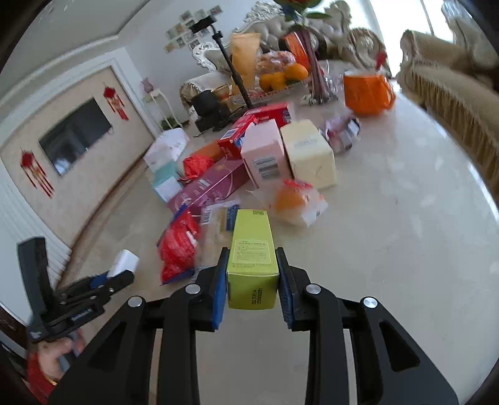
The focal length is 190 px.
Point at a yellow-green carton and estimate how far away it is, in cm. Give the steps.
Position in the image: (252, 267)
Opposite edges: (229, 259), (276, 259)
Apparent span = 276 − 229 = 47 px
Physical span ≈ 2.6 cm
Distance from the camera = focal length × physical span / apparent span = 190 × 2.6 / 47 = 10.5 cm
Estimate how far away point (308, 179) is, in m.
0.20
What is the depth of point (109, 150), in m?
2.43
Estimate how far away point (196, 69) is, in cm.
244.0
